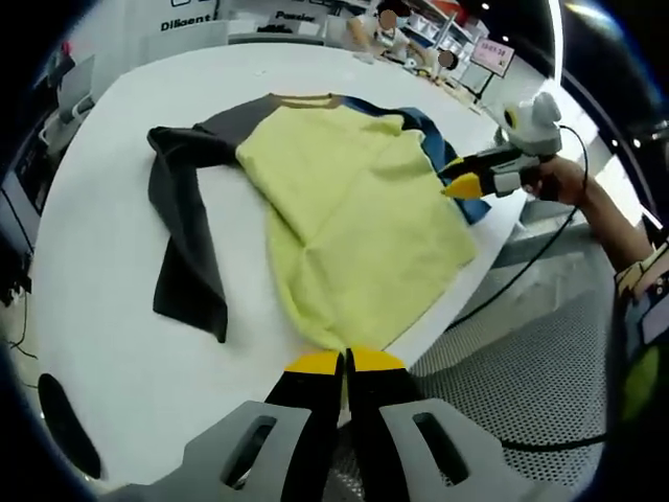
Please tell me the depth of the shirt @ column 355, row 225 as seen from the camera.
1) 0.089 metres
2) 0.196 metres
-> 2
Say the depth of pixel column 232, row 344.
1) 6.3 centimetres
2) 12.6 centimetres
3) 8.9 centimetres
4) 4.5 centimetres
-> 2
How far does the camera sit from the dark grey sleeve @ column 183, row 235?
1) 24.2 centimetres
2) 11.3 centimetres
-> 2
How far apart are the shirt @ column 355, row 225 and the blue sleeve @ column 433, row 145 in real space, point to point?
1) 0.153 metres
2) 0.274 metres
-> 2
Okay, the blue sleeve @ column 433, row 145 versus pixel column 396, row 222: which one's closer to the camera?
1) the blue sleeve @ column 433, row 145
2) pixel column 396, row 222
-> 2
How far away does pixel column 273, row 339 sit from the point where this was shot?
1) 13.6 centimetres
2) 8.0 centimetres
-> 1
